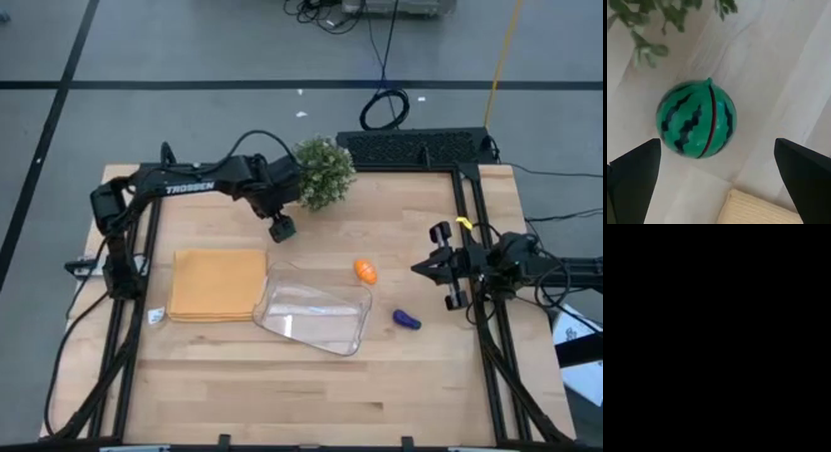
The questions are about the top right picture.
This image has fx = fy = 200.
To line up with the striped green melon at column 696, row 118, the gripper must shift left.
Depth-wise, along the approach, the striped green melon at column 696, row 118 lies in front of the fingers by 0.03 metres.
